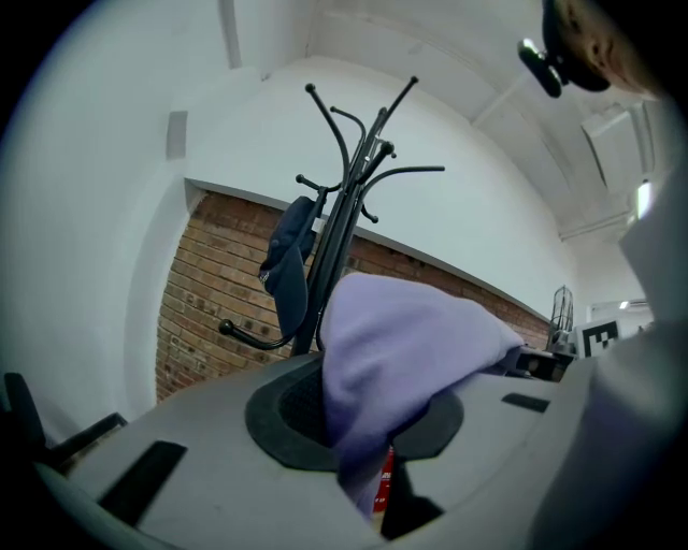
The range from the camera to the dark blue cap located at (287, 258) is 24.4 cm.
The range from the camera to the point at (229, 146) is 53.8 cm.
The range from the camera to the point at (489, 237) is 78.5 cm.
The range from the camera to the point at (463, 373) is 6.3 cm.
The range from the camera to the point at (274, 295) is 25.4 cm.
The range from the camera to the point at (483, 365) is 6.3 cm.
